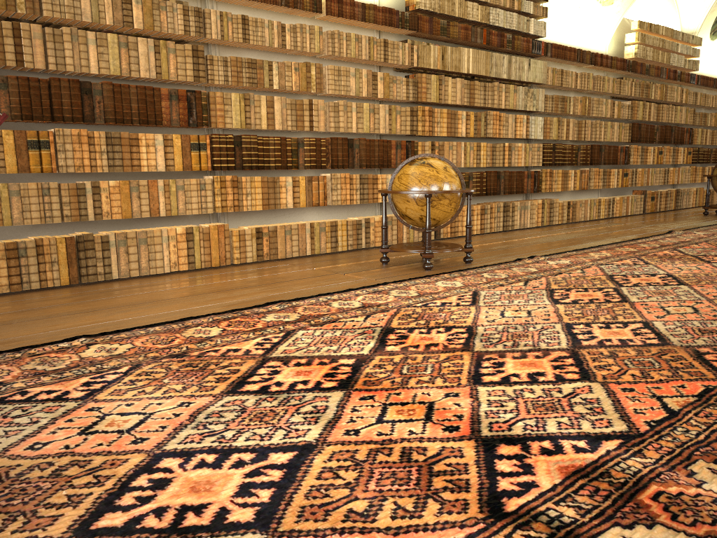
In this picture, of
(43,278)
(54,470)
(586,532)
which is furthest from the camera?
(43,278)

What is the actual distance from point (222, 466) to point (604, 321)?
3501 mm

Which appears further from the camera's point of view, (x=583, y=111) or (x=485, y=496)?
(x=583, y=111)

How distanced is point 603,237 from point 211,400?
9.24 meters

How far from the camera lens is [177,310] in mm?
5717

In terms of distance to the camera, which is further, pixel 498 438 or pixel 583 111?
pixel 583 111

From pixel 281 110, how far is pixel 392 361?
5907 mm

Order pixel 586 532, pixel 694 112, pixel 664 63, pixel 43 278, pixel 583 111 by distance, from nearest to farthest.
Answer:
pixel 586 532
pixel 43 278
pixel 583 111
pixel 664 63
pixel 694 112

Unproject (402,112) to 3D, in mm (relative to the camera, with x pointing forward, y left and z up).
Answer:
(10491, -751, 2854)

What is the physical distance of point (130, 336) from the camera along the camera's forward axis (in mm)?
4735

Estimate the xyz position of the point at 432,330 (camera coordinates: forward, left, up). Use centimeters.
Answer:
(475, -57, -38)

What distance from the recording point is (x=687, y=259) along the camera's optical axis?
8.15 meters

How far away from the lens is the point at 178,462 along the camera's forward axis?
2.67 metres

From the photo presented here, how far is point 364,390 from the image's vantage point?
3.49 m

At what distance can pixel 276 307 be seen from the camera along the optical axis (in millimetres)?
5634

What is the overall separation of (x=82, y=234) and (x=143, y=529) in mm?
5528

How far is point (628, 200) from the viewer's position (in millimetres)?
15253

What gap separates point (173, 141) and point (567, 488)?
22.6 feet

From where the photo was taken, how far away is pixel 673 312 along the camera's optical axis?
524 cm

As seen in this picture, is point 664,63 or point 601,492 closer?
point 601,492

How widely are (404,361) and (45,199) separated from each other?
16.7 feet

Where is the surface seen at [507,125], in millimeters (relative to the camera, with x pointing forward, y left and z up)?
(12442, -2996, 3119)

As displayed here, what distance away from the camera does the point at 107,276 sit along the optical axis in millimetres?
7170
